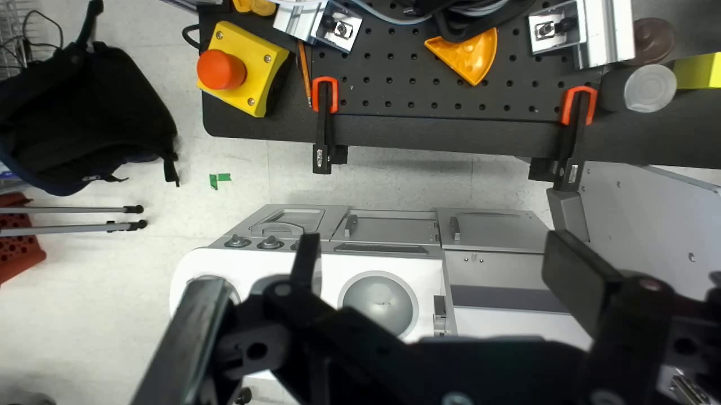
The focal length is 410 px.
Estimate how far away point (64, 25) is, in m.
1.367
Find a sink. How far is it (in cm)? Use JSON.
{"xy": [378, 306], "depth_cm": 86.0}
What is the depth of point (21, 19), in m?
1.381
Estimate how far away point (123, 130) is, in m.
1.238
